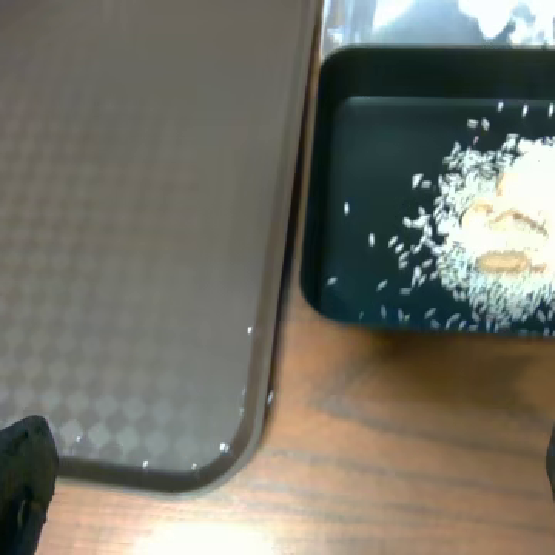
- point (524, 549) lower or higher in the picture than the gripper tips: Lower
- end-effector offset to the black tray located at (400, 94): Right: 74 millimeters, then up: 41 millimeters, then forward: 301 millimeters
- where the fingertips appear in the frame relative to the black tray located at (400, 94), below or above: Below
